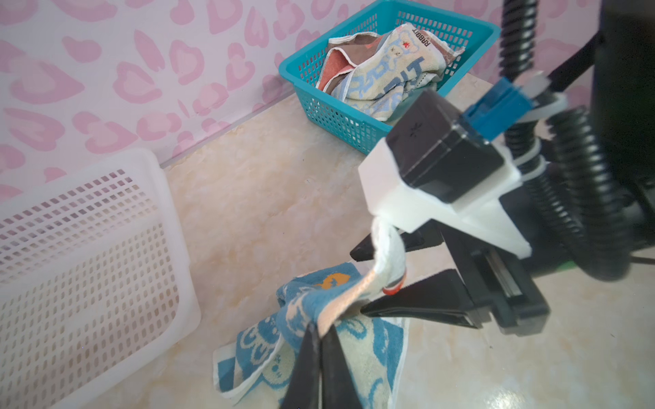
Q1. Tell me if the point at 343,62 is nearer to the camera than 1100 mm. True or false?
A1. true

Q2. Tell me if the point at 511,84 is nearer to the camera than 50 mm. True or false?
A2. false

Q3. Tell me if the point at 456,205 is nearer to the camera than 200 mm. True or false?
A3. true

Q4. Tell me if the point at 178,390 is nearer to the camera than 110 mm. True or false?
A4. false

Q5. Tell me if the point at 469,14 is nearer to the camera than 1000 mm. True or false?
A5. true

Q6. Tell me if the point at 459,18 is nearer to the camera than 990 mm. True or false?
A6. true

